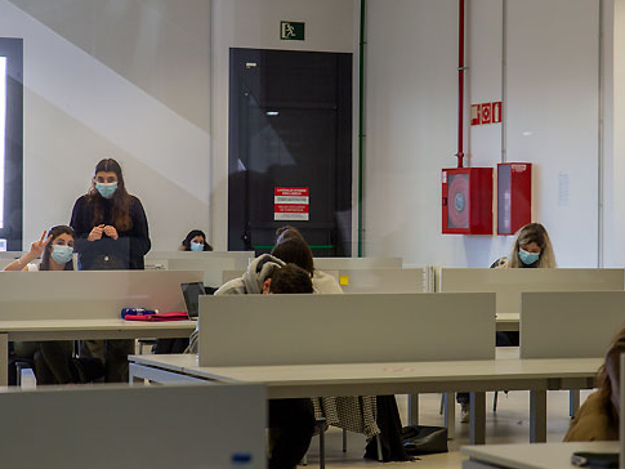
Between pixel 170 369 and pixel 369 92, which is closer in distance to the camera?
pixel 170 369

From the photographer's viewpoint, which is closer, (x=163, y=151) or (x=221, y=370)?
(x=221, y=370)

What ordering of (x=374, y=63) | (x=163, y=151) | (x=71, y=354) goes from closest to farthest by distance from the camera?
(x=71, y=354) → (x=163, y=151) → (x=374, y=63)

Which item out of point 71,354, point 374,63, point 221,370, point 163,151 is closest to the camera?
point 221,370

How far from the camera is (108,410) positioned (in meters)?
1.69

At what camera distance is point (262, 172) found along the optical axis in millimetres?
9326

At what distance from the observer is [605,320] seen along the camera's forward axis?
475cm

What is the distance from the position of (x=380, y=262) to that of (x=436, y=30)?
2.87 metres

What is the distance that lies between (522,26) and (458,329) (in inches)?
217

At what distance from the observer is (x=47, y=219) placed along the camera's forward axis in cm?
758

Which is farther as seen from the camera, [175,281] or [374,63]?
[374,63]

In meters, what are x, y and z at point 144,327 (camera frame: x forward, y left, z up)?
(5.57, 0.77, -0.43)

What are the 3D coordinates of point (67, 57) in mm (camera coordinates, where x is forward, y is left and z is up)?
(8078, 1646, 1192)

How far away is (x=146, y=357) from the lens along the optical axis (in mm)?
4415

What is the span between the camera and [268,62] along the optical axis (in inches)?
380

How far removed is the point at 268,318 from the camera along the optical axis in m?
4.35

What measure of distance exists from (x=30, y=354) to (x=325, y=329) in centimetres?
224

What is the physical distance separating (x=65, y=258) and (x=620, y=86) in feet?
13.4

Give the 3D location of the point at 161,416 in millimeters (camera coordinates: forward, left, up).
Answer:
(1698, 212, -256)

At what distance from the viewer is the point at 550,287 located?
6.76 meters

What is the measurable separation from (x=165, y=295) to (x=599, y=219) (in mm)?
3923

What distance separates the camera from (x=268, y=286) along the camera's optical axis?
4.64 m

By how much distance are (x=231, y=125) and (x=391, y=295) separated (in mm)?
4910
